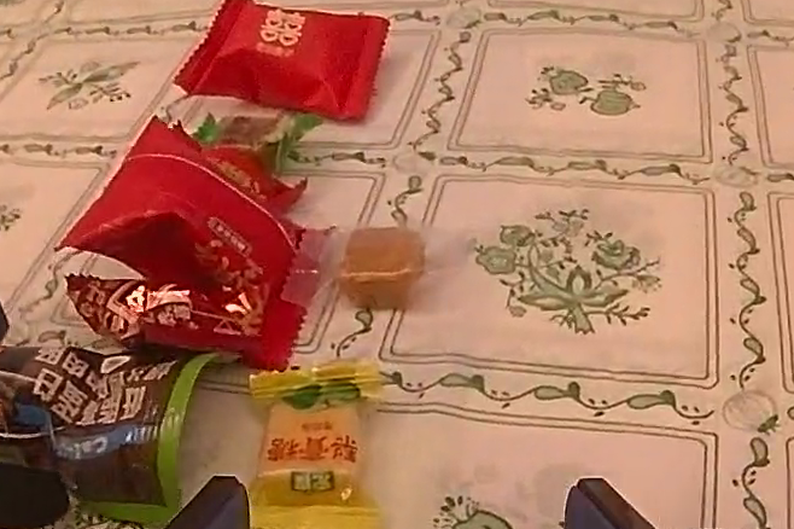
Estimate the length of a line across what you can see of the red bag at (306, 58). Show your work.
Real size ≈ 6.4 cm
Endpoints: (203, 38), (376, 73)
Size in pixels = √((376 - 203)² + (73 - 38)²) = 177 px
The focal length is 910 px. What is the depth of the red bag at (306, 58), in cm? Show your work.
Distance from the camera = focal length × real size / size in pixels = 910 × 6.4 / 177 = 32.9 cm
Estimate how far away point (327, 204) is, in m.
0.27
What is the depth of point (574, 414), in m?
0.20
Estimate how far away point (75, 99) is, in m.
0.34
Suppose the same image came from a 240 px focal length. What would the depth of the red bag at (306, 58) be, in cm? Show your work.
Distance from the camera = focal length × real size / size in pixels = 240 × 6.4 / 177 = 8.7 cm
